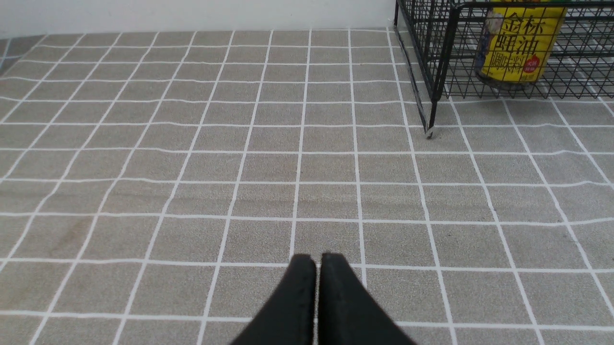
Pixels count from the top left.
Operator: In terms of distance to the camera, which is greater: the rack seen at <442, 72> or pixel <158, 24>?
Robot: pixel <158, 24>
Operator: distance camera pixel <166, 100>
Robot: 440mm
Operator: Which one is closer up, pixel <479, 314> or pixel <443, 130>?
Robot: pixel <479, 314>
Operator: Is pixel <299, 293> at less than 200mm from the camera?
Robot: yep
Operator: Does the gap between the lens and pixel <378, 114> exceed 200mm?
Robot: yep
Operator: 930mm — is pixel <12, 123> closer than that to the camera?
Robot: yep
Operator: Give an estimate of the distance between pixel <299, 293> and the rack seen at <442, 72>.
Robot: 288mm
Operator: For the log: distance between pixel <158, 24> and pixel <479, 314>?
Robot: 500mm
